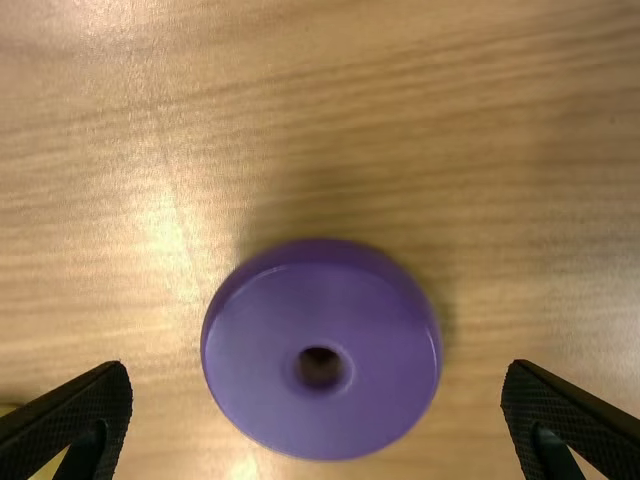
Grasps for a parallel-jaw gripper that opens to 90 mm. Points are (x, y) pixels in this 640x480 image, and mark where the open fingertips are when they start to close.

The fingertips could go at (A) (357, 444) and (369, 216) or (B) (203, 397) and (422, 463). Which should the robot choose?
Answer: A

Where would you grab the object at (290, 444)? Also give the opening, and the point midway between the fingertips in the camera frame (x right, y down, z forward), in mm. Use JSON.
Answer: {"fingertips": [[196, 325], [454, 356]], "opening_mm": 90, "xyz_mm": [3, 34, 134]}

